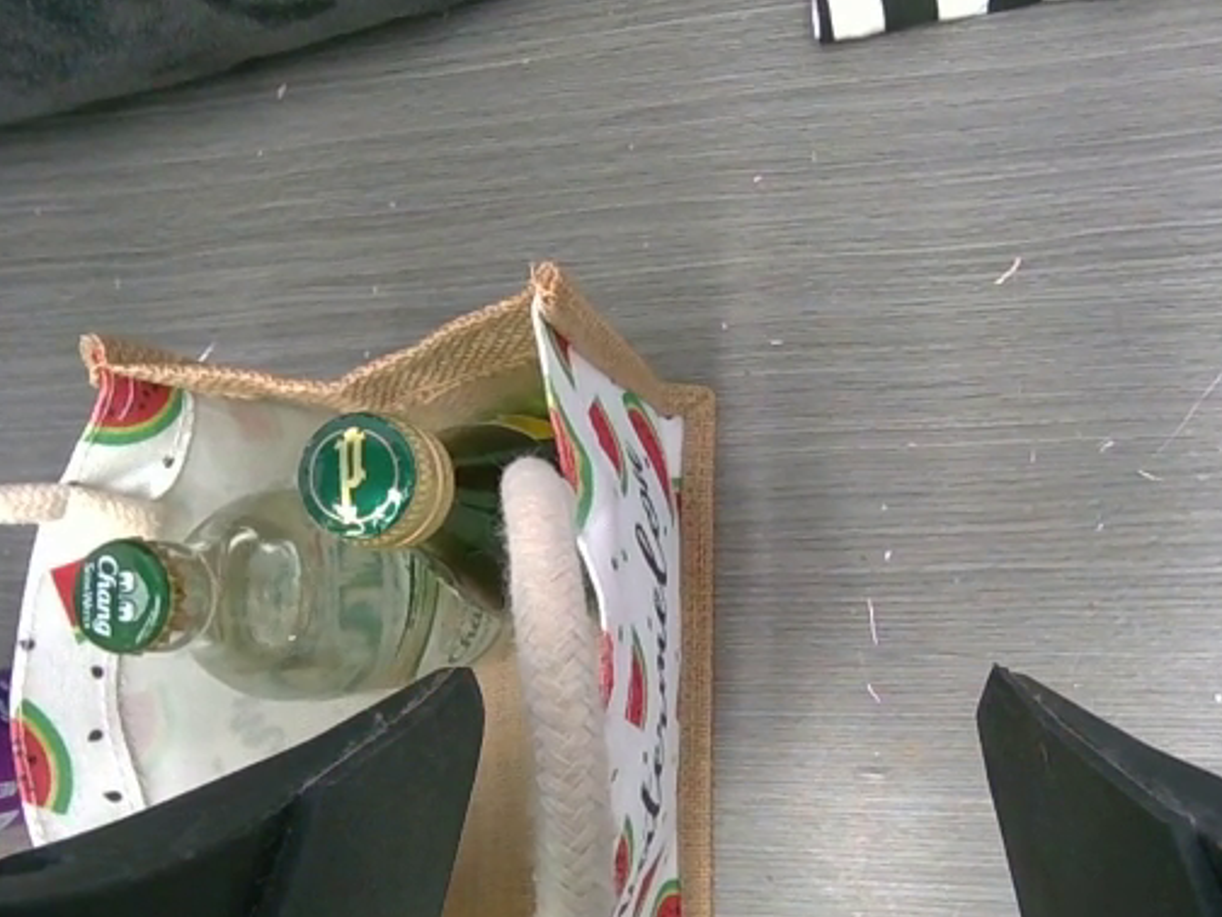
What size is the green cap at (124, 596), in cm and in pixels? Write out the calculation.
True size ≈ 2.6 cm
Endpoints: (124, 539), (124, 651)
Apparent size = 651 - 539 = 112 px
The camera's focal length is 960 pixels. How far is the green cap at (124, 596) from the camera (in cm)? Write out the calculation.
Distance = focal length * true size / apparent size = 960 * 2.6 / 112 = 22.3 cm
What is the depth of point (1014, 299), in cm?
34.4
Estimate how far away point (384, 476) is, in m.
0.186
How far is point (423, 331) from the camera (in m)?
0.390
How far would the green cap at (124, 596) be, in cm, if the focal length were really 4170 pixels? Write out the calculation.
Distance = focal length * true size / apparent size = 4170 * 2.6 / 112 = 96.8 cm
